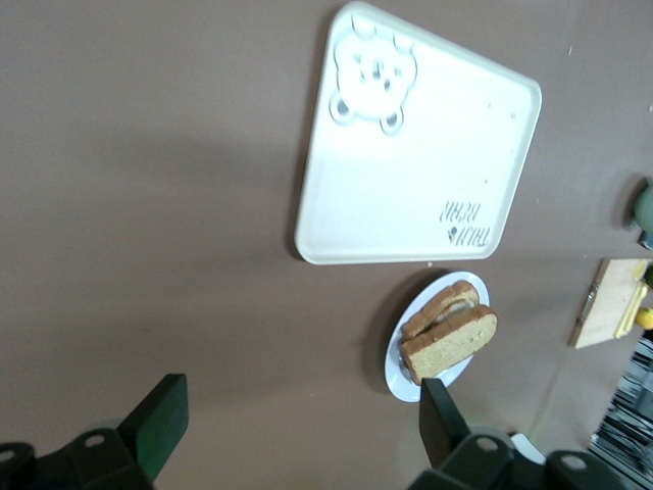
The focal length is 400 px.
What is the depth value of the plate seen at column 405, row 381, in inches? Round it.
23 inches

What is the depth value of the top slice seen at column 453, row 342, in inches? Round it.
21 inches

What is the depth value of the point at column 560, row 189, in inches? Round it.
28 inches

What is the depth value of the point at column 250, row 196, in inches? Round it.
15 inches

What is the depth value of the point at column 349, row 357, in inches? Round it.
22 inches

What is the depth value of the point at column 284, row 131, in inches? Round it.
15 inches

